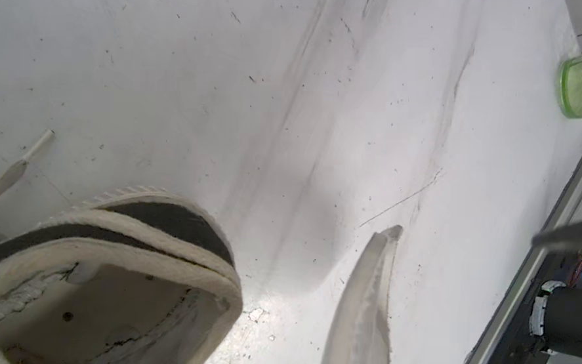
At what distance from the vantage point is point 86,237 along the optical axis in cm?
14.6

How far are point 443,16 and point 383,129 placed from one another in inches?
4.35

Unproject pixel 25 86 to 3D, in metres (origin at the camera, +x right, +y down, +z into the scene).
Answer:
(-0.114, -0.037, 0.198)

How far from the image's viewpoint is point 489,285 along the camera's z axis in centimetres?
39.9

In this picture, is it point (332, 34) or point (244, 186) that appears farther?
point (332, 34)

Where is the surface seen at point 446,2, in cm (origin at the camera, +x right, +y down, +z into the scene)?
(12.4, -13.1, 36.7)

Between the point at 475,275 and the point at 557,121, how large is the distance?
20.3 centimetres

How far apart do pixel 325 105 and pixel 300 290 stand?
0.369 ft

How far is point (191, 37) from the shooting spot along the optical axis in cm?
24.2

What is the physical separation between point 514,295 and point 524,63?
210mm

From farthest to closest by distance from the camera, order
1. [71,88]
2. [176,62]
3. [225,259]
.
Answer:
1. [176,62]
2. [71,88]
3. [225,259]

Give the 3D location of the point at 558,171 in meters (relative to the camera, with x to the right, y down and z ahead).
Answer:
(0.287, -0.009, 0.475)

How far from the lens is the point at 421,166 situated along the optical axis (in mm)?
346

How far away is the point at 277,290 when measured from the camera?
0.27 metres

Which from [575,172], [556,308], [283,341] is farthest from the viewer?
[575,172]

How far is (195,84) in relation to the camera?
0.24 metres

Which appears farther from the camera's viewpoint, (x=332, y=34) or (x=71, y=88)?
(x=332, y=34)

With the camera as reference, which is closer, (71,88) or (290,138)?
(71,88)

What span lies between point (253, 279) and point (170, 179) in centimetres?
7.2

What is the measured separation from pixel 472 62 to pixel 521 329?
0.24 meters

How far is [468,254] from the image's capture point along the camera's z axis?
0.38m

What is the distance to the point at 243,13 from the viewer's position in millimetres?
260

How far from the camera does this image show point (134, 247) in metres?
0.15
